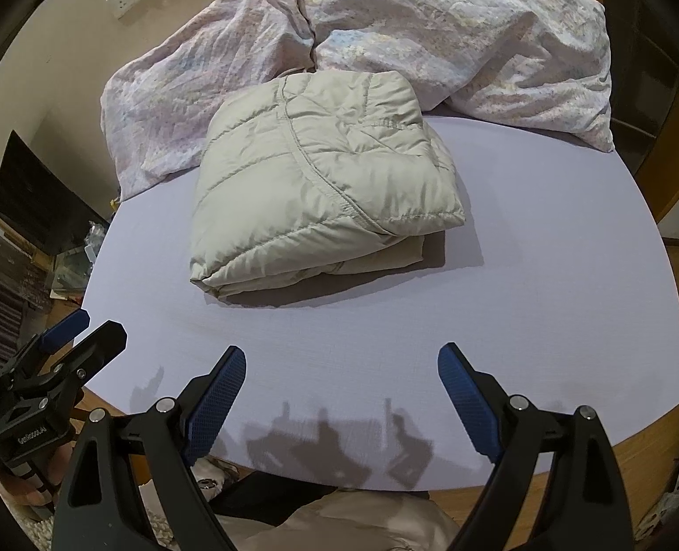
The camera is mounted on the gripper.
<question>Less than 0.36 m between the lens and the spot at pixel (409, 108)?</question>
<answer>Yes.</answer>
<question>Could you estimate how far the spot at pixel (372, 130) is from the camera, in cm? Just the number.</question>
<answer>25.0</answer>
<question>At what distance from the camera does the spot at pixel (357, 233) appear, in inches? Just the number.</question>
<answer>8.7</answer>
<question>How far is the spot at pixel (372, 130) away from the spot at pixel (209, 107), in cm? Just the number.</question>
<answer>34.8</answer>
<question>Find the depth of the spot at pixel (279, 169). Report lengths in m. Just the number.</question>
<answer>0.236</answer>
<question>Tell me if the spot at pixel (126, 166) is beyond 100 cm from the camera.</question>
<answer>No.</answer>
